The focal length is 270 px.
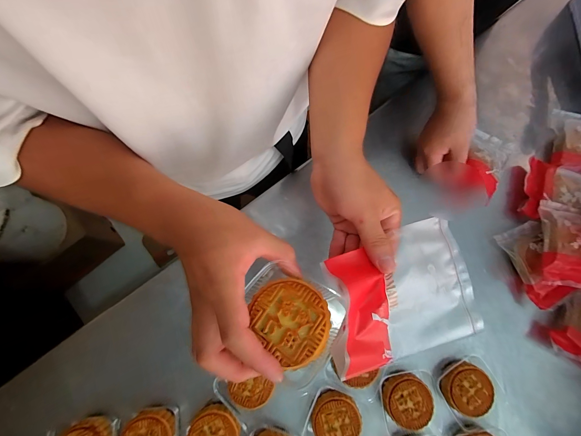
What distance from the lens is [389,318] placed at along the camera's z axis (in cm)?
22.5

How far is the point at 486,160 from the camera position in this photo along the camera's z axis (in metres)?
0.423

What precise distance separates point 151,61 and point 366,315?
9.72 inches

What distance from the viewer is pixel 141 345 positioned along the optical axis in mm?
448

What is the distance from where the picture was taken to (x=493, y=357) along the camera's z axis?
40.6 cm

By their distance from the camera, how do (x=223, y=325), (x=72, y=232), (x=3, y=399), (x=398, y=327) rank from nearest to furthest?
(x=223, y=325)
(x=398, y=327)
(x=3, y=399)
(x=72, y=232)

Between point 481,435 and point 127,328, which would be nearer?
point 481,435

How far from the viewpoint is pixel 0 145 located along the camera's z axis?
0.217 metres

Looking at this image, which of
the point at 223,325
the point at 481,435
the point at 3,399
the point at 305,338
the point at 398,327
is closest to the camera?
the point at 223,325

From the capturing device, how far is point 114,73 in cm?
18.8

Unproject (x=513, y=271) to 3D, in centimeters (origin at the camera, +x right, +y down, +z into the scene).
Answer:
(36.6, 8.8, 43.2)

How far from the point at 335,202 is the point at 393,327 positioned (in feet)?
0.387

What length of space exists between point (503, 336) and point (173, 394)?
0.513 m

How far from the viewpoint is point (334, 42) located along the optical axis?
0.837 ft

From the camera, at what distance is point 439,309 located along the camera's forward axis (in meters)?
0.238

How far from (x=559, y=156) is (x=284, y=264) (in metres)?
0.526

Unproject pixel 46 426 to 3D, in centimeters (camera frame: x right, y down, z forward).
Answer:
(-35.5, 30.4, 41.3)

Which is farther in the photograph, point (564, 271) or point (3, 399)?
point (3, 399)

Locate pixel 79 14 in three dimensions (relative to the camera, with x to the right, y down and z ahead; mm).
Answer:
(-115, -111, 156)

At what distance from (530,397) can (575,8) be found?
2.380 feet

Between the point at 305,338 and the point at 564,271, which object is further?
the point at 564,271

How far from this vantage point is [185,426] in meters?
0.389

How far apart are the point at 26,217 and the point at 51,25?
1.012 meters
